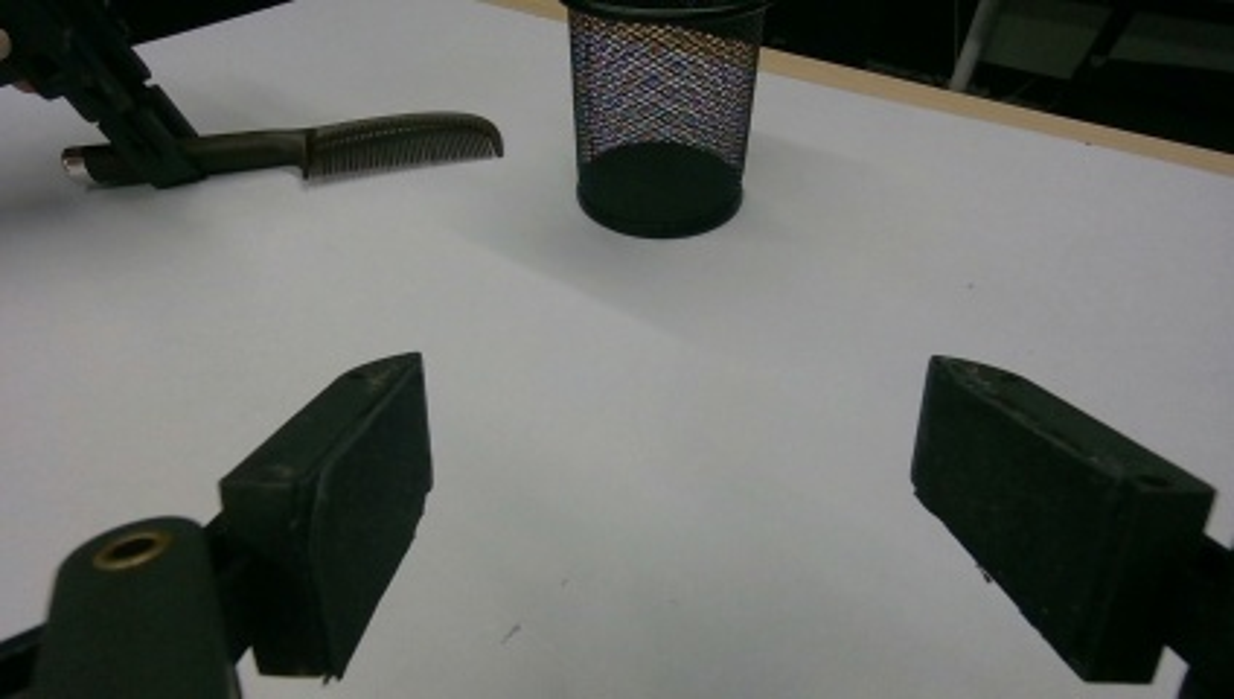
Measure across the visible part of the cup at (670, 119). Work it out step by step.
Real span ≈ 7.5 cm
Edge pixels: (574, 119), (749, 119)
Apparent span = 749 - 574 = 175 px
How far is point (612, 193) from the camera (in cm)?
28.6
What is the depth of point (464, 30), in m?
0.494
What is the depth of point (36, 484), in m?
0.202
